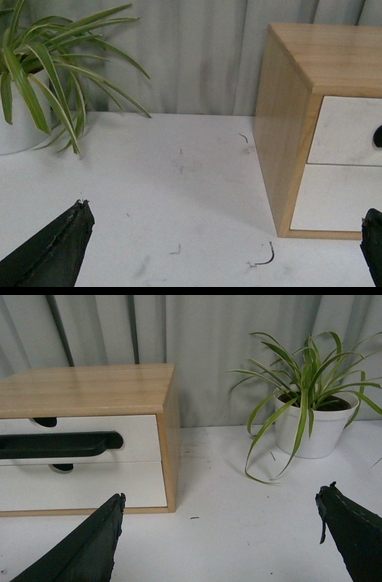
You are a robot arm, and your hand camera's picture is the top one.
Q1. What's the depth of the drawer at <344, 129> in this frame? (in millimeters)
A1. 343 mm

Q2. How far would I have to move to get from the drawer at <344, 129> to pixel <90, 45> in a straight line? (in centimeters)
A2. 46.2 cm

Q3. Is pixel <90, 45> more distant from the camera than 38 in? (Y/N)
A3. N

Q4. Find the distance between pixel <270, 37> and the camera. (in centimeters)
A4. 51.3 cm

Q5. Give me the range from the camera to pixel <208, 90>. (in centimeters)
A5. 67.2 cm

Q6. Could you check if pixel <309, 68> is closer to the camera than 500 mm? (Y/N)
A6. Y

